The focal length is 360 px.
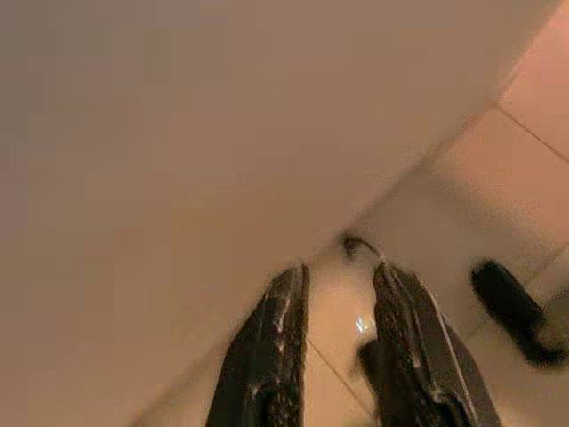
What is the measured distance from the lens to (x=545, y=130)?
0.714 meters

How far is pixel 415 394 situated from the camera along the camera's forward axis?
0.069 metres

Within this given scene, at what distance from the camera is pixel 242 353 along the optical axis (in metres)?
0.077

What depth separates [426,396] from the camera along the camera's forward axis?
6.6 centimetres

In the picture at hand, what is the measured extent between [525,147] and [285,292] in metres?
0.781

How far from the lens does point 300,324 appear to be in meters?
0.090

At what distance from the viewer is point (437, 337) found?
0.075 metres

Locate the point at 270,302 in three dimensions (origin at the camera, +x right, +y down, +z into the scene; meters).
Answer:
(-0.004, 0.022, 0.090)

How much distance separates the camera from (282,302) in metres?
0.089

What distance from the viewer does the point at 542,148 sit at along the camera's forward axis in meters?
0.700

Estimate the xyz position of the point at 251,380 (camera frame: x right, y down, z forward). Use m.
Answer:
(-0.007, 0.032, 0.070)

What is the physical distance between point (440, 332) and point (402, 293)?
1.4 cm

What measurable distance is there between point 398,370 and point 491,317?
65.7 cm

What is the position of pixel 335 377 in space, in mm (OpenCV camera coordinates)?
(84, 288, 630)

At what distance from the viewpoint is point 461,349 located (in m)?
0.075

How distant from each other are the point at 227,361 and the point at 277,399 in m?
0.016
